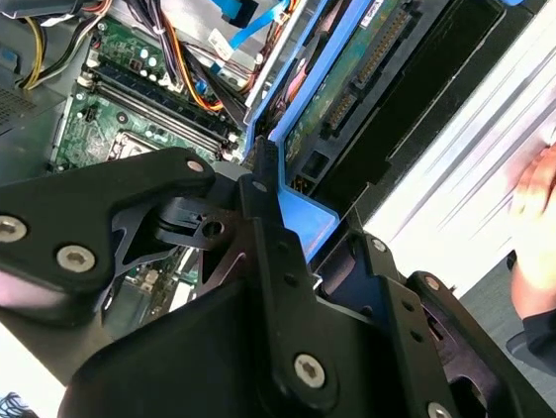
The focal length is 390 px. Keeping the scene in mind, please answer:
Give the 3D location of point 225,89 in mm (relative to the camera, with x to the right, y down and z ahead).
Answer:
(-43, -96, 315)

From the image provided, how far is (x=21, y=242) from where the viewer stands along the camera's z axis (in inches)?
2.55

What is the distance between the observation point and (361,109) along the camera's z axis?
0.439ft

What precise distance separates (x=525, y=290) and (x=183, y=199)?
560 millimetres

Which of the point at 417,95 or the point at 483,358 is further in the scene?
the point at 417,95

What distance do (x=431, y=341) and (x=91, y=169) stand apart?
86 mm

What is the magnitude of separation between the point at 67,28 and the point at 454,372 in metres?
0.405

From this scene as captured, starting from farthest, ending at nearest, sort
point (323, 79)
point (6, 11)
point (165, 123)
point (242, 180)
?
1. point (165, 123)
2. point (6, 11)
3. point (323, 79)
4. point (242, 180)

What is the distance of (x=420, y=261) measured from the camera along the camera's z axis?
49.1 cm

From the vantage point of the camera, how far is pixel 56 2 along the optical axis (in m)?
0.263

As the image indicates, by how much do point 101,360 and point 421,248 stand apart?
1.540 feet

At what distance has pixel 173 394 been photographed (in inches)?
2.31

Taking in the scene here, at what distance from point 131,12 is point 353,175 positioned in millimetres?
305

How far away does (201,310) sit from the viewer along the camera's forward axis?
0.075 metres

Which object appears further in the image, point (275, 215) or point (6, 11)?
point (6, 11)

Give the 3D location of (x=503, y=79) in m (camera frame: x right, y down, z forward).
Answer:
(0.218, -0.125, 0.380)

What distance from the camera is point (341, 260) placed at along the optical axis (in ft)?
0.422

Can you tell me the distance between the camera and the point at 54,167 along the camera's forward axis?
418mm

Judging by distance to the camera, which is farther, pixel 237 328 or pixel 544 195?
pixel 544 195

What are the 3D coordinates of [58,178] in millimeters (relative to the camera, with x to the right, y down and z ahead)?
(-46, -6, 81)

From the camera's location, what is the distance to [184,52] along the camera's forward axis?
309mm

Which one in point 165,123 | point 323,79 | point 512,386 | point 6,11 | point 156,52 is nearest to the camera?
point 512,386

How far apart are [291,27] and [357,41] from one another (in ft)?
0.354
